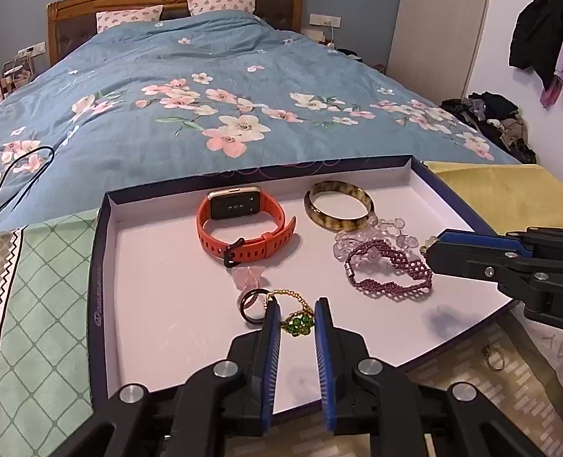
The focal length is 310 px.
Input: Along the viewing direction, how far away is the blue floral duvet seen at (192, 83)? Answer in a sentence.
Output: Along the camera's viewing axis, the blue floral duvet seen at (192, 83) is 0.700 m out.
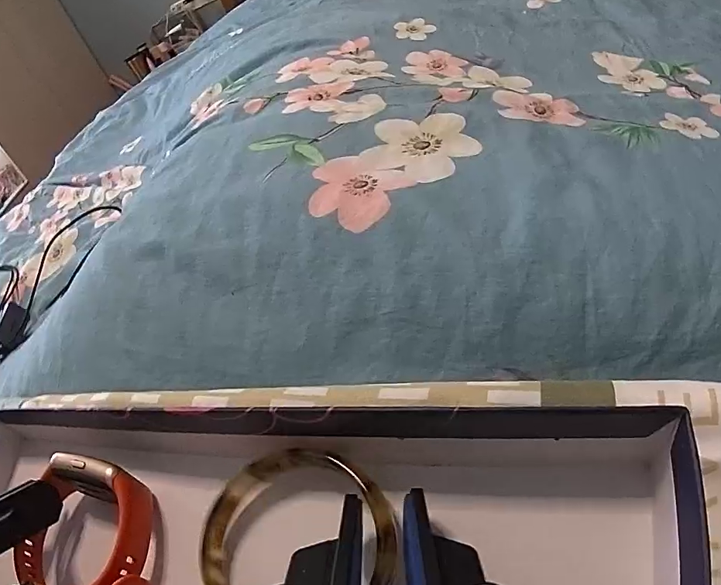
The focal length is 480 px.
Input: Along the viewing direction, how far away is point (530, 571)? Answer in a sentence.
Output: Along the camera's viewing axis, point (530, 571) is 0.102 m out.
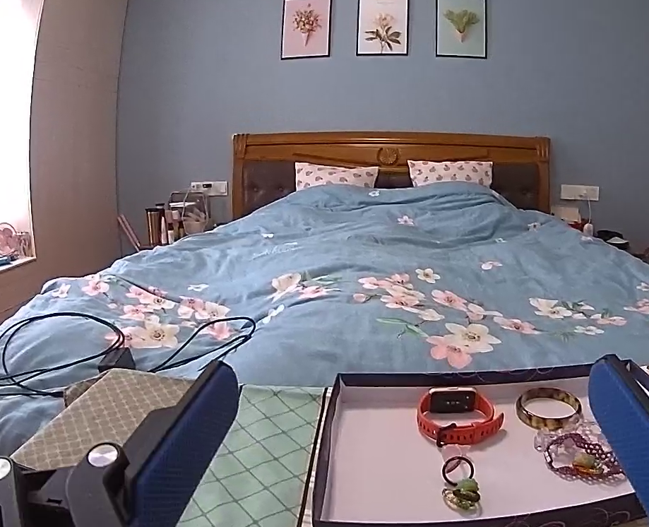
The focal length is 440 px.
Input: Along the viewing direction, how far away is the patterned cloths seen at (239, 462)? Answer in a sentence.
Output: Along the camera's viewing axis, the patterned cloths seen at (239, 462) is 0.313 m out.
